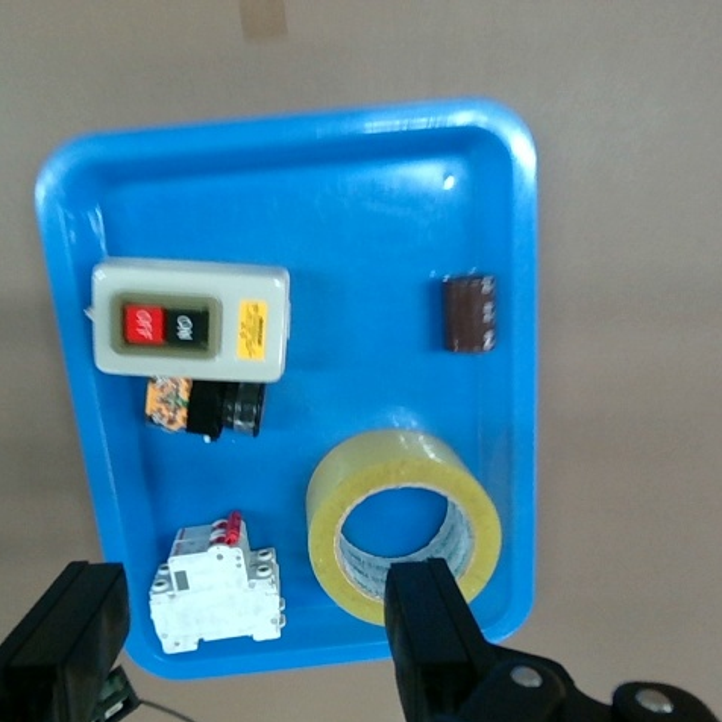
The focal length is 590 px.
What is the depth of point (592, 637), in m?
0.419
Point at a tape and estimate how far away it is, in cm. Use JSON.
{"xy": [378, 461], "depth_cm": 32.9}
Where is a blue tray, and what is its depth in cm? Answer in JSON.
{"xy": [378, 204], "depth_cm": 33.7}
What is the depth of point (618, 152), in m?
0.335
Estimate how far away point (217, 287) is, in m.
0.295
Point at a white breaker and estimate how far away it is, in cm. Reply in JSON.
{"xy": [217, 587], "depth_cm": 35.5}
